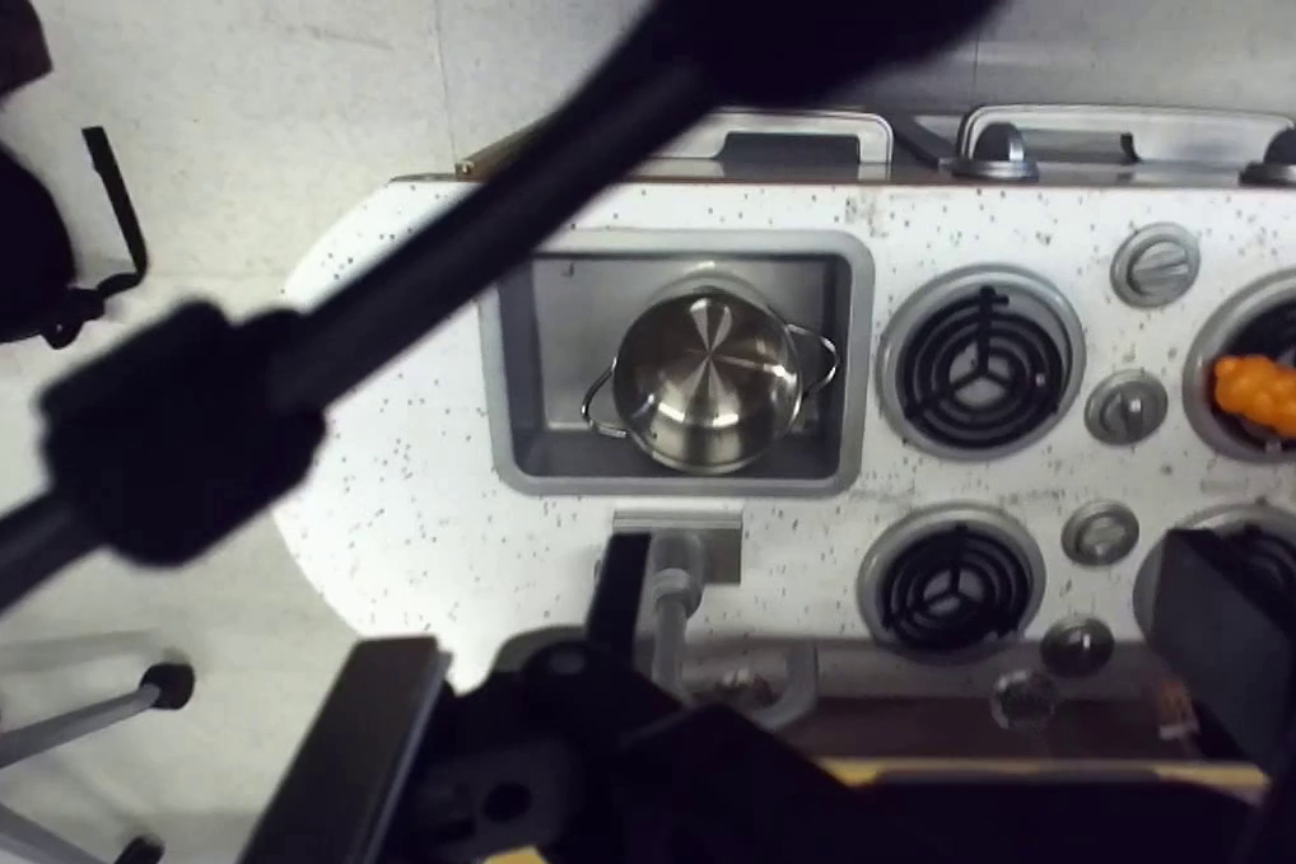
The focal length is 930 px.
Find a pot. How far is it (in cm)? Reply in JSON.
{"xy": [705, 373], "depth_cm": 63.9}
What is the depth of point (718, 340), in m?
0.630
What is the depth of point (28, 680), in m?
1.540
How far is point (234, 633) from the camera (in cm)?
149.5
